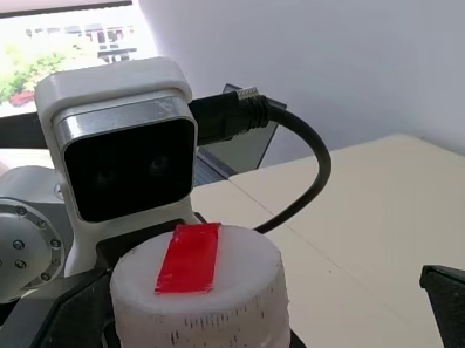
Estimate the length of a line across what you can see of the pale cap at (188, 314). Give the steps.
Real size ≈ 3.7 cm
Edge pixels: (116, 324), (286, 303)
Size in pixels = √((286 − 116)² + (324 − 303)²) = 171 px
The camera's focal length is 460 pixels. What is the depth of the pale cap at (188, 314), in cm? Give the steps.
Depth = focal length × real size / size in pixels = 460 × 3.7 / 171 = 10.0 cm
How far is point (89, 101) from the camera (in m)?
0.138
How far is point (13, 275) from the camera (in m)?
0.243
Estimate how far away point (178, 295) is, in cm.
9.1
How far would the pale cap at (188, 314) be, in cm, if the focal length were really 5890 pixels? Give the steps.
Depth = focal length × real size / size in pixels = 5890 × 3.7 / 171 = 127.4 cm
